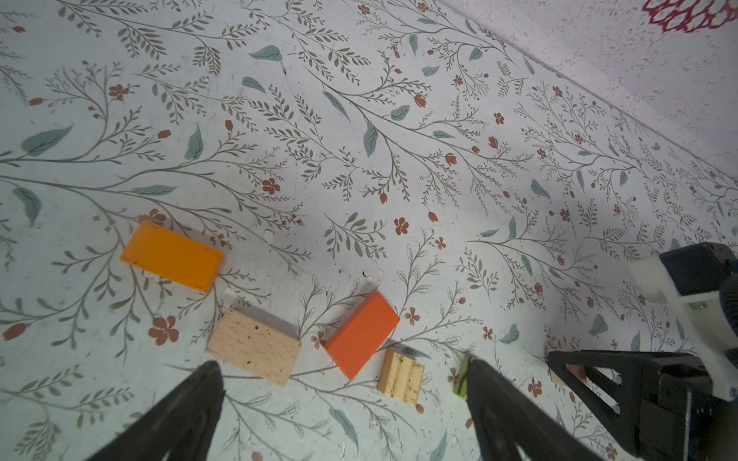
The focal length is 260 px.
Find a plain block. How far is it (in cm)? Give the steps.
Pixel: (254, 346)
Endpoints: (216, 329), (294, 366)
Size in pixels = sqrt((294 - 216)**2 + (366 - 329)**2) = 86 px
True size ~ 5.8 cm
Depth = focal length * true size / size in pixels = 260 * 5.8 / 86 = 17.5 cm
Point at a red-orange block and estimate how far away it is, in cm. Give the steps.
Pixel: (362, 335)
Endpoints: (336, 364), (390, 305)
Size in pixels = sqrt((390 - 336)**2 + (364 - 305)**2) = 80 px
True size ~ 6.0 cm
Depth = focal length * true size / size in pixels = 260 * 6.0 / 80 = 19.5 cm
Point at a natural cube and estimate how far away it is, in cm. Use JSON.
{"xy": [400, 377], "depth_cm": 20.5}
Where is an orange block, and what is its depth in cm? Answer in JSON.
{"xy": [172, 256], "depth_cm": 18.1}
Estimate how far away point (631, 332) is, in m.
0.312
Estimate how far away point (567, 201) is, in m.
0.339
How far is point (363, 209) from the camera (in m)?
0.249
